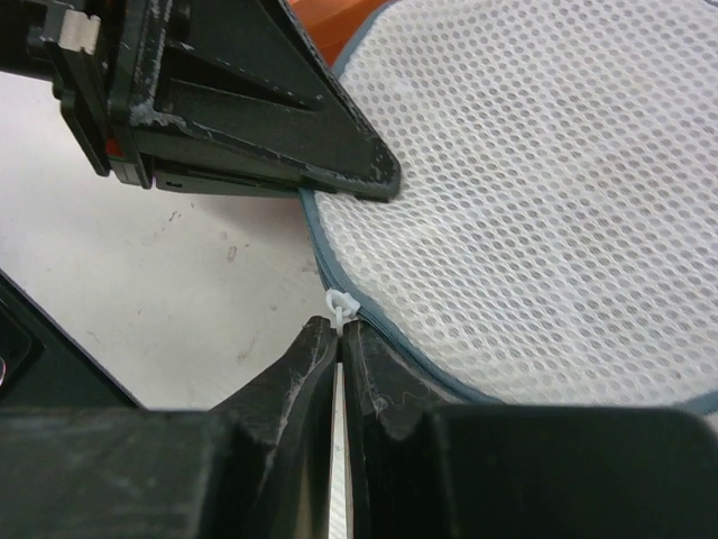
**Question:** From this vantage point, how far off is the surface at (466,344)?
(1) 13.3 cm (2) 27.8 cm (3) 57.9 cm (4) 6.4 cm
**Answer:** 1

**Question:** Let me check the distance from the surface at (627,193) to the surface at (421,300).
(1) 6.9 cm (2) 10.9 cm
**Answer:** 1

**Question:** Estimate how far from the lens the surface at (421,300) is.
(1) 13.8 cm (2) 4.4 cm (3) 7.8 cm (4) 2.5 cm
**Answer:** 1

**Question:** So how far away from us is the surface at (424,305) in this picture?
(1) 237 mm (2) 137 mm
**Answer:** 2

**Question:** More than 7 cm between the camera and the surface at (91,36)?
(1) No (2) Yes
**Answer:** 2

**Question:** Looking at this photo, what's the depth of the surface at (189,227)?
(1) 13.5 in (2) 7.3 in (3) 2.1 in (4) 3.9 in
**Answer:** 1

